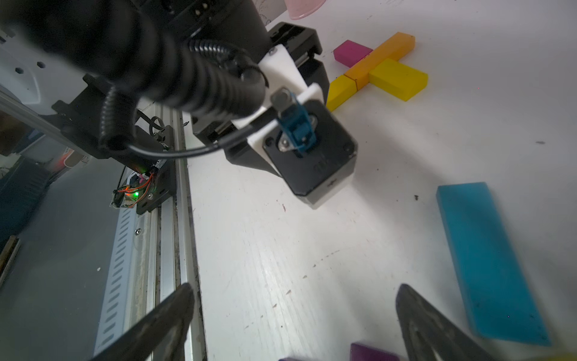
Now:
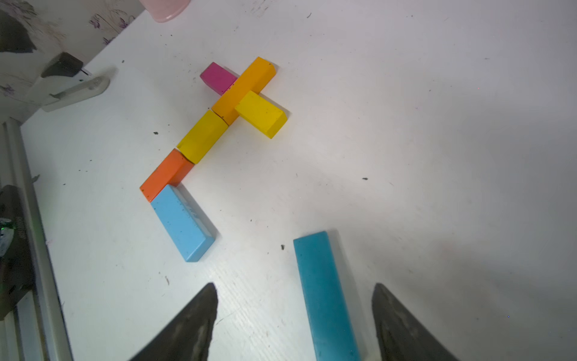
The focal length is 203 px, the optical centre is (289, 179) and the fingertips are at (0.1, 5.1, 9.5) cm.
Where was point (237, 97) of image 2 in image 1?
[372, 64]
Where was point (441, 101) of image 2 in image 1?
out of view
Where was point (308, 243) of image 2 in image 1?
[460, 191]
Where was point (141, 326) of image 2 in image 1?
[255, 239]
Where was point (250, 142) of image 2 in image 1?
[380, 105]
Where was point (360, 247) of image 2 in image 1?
[528, 213]
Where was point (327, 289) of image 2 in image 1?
[487, 240]
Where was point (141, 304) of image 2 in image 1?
[257, 222]
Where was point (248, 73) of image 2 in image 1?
[385, 45]
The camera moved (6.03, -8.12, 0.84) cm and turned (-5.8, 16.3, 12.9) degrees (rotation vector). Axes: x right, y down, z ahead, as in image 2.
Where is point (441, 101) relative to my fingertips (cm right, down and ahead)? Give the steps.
Match in image 1: out of view, so can't triangulate
Depth by eye ~ 19.5 cm
Right of the camera ~ 14.6 cm
Down from the camera ~ -7.0 cm
From the fingertips = (right, down, depth) - fingertips = (14.6, -7.0, 19.5) - (0.1, 5.1, 9.5) = (14.5, -12.1, 10.0) cm
Would the fingertips close on that exact spot? no
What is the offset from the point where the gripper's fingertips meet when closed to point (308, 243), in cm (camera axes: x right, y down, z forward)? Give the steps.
Match in image 1: (460, 191)
Lens distortion: small
Without the rotation = (460, 191) rotated by (5.8, -16.3, -12.9) degrees = (376, 144)
Parallax in y = 144 - 243 = -99 px
Pixels from centre = 144 - 179 = -35 px
Depth = (focal length * move down - pixels from centre * move ahead) / parallax = (203 * (-8.12) - (-35) * 0.84) / (-99) = (-1648.36 - (-29.4)) / (-99) = -1618.96 / (-99) = 16.4 cm
Right of the camera ~ 1.5 cm
Down from the camera ~ 4.8 cm
From the fingertips = (right, down, depth) - fingertips = (1.5, 4.8, 16.4) - (0.1, 5.1, 9.5) = (1.4, -0.3, 6.9) cm
Would the fingertips close on that exact spot? no
